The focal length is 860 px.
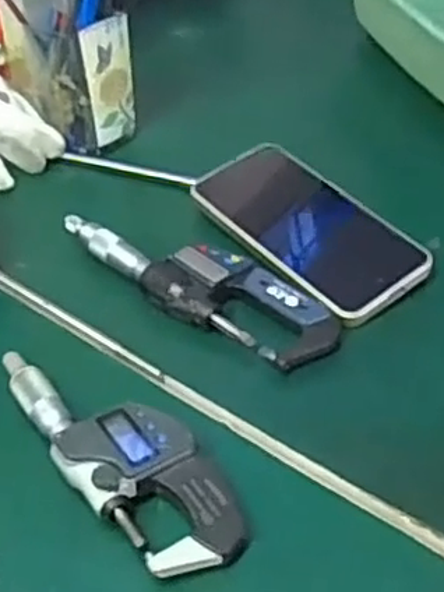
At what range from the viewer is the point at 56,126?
0.609 m

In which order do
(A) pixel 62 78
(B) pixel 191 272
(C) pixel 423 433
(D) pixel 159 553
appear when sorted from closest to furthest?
1. (D) pixel 159 553
2. (C) pixel 423 433
3. (B) pixel 191 272
4. (A) pixel 62 78

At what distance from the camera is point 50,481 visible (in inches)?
16.00

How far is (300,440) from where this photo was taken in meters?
0.434

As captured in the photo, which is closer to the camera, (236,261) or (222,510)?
(222,510)

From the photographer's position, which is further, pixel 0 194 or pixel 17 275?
pixel 0 194

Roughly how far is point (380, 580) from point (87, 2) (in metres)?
0.396

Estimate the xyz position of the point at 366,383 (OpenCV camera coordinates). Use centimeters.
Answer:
(7.9, 4.8, 46.5)

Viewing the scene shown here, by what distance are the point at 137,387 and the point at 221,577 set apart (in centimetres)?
12.0

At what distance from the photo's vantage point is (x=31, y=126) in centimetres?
60.8

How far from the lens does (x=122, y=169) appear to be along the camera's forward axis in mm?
631

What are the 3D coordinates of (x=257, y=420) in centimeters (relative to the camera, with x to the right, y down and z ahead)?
(1.9, 6.5, 44.5)

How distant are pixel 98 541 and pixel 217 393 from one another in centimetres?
10.8

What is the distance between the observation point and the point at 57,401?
43.3 centimetres

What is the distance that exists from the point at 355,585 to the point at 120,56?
0.387 metres

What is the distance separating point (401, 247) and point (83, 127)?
0.805 feet

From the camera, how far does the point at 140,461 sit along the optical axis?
1.291 ft

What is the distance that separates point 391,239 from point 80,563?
0.845 ft

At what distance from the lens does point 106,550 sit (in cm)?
38.1

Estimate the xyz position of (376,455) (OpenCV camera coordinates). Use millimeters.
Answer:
(77, 80, 427)

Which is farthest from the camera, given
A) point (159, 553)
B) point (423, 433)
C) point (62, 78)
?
point (62, 78)

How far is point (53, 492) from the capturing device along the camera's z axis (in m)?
0.402
